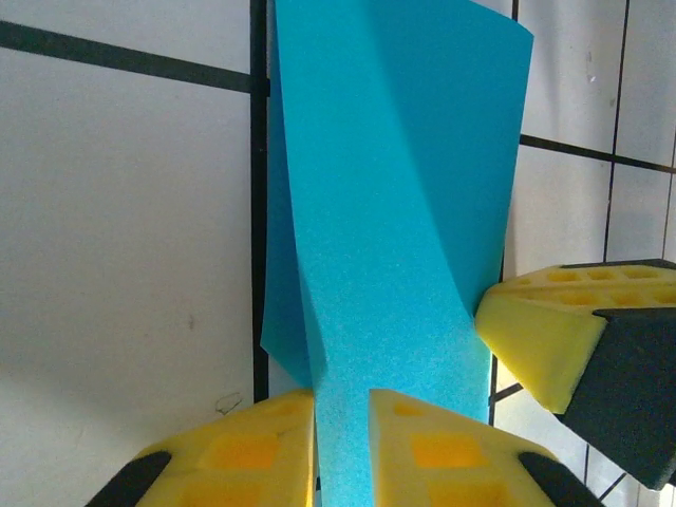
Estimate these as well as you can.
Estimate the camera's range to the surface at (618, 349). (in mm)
113 millimeters
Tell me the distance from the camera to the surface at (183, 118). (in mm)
81 millimeters
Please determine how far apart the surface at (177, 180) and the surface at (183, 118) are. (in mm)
12 millimeters
